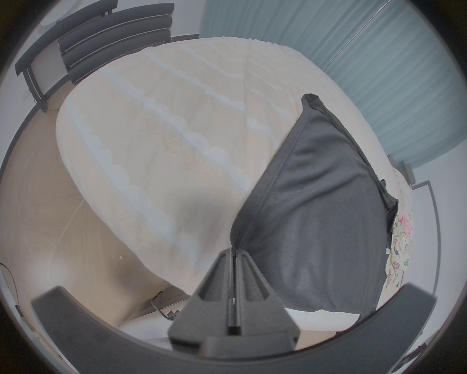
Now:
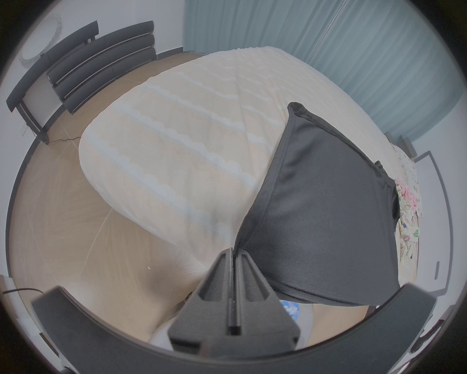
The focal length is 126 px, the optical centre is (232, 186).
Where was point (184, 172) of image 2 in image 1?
[149, 151]
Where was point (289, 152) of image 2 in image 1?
[298, 150]
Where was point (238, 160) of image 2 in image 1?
[228, 147]
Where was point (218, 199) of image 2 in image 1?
[188, 198]
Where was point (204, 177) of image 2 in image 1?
[174, 162]
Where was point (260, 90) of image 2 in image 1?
[271, 78]
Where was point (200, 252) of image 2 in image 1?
[155, 267]
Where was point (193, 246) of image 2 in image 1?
[145, 258]
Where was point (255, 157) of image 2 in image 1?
[253, 148]
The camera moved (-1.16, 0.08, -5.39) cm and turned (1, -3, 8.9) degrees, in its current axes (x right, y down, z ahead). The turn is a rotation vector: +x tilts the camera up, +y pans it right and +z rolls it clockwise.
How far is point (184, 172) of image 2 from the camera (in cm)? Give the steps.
In image 1: (149, 151)
Lens distortion: too large to triangulate
Depth by eye: about 15.8 cm
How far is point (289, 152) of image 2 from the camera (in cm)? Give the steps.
In image 1: (298, 150)
Lens distortion: too large to triangulate
Depth by eye: about 19.5 cm
